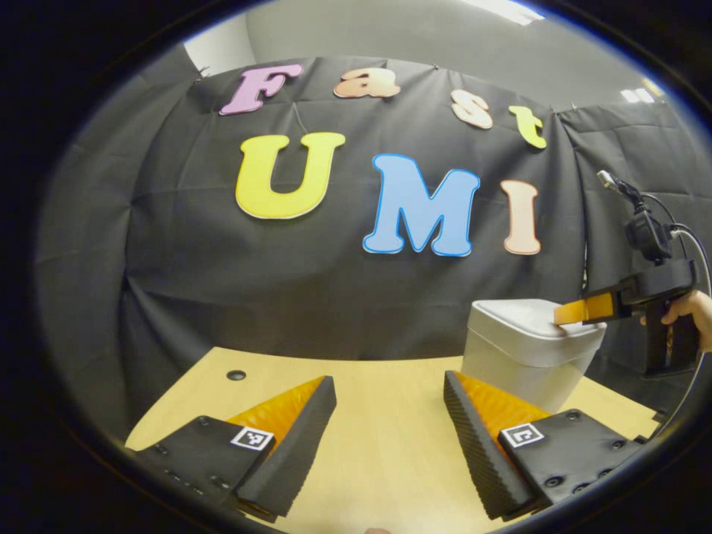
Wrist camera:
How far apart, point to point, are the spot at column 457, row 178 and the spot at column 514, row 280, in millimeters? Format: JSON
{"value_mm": 447}
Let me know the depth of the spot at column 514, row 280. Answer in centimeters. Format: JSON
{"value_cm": 69.8}
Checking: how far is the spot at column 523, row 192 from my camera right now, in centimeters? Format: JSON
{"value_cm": 65.2}
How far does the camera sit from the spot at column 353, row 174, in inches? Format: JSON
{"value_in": 23.9}
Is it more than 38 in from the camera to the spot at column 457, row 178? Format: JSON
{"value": false}
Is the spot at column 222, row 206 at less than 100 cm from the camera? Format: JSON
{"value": true}
